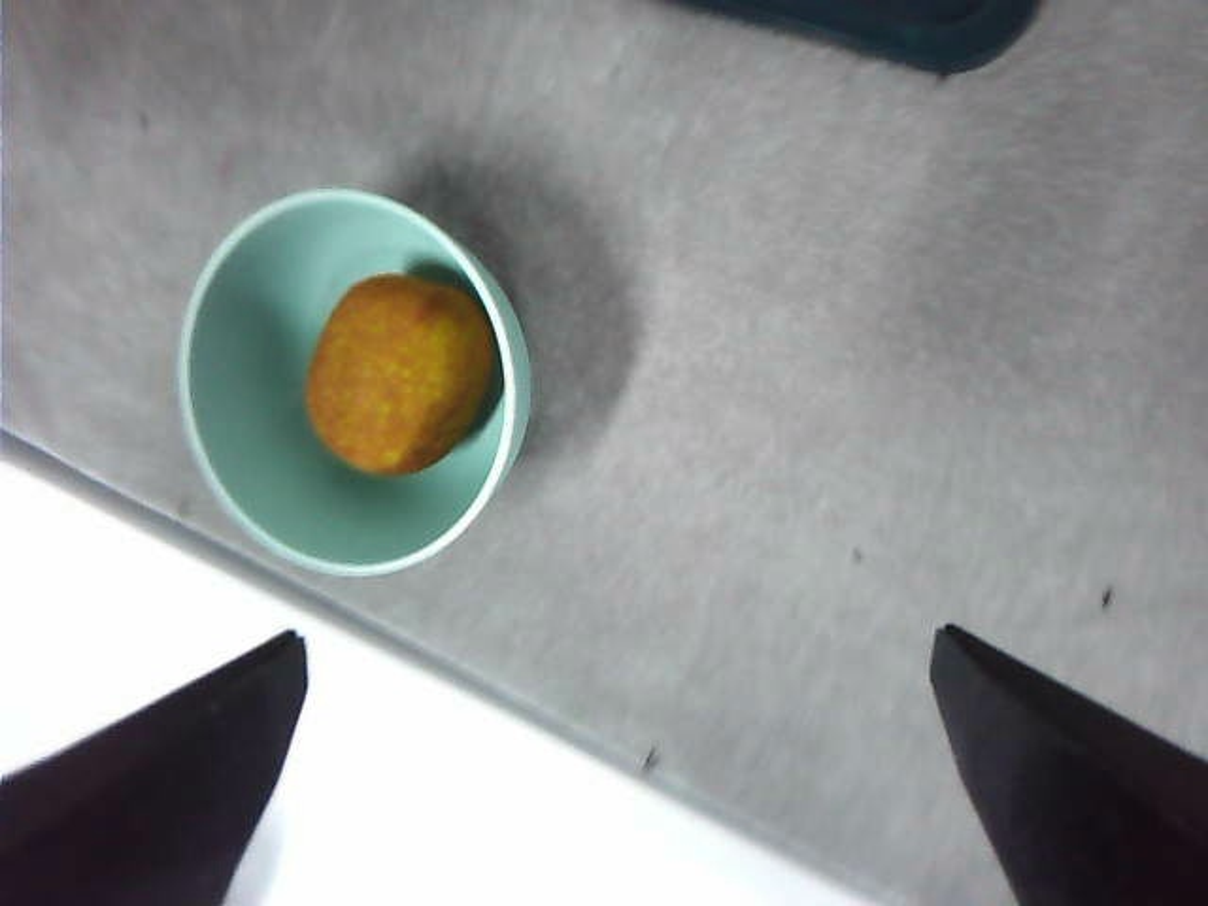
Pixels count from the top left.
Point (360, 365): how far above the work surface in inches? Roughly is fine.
2
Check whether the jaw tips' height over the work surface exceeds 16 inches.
No.
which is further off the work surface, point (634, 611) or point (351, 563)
point (351, 563)
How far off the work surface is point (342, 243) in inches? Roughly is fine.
1
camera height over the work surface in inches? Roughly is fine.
11
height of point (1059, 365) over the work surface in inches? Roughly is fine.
0
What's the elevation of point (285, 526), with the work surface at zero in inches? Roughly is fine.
2
